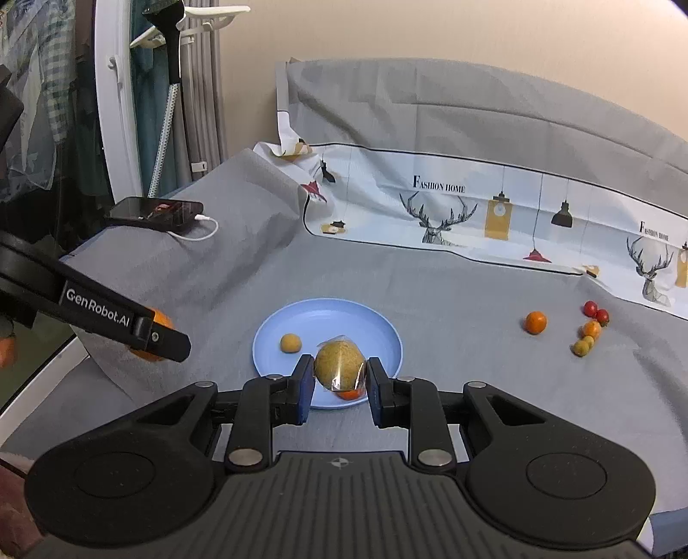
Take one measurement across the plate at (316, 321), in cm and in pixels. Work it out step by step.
Real span: about 19.8 cm
Edge pixels: (254, 336), (400, 338)
Apparent span = sqrt((400 - 254)^2 + (338 - 336)^2) = 146 px
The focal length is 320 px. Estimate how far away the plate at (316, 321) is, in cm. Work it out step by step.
Distance = focal length * real span / apparent span = 320 * 19.8 / 146 = 43.4 cm
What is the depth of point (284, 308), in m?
0.469
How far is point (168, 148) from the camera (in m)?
0.814
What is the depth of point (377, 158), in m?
0.720
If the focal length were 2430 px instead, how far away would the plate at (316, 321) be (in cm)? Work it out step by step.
Distance = focal length * real span / apparent span = 2430 * 19.8 / 146 = 329.5 cm
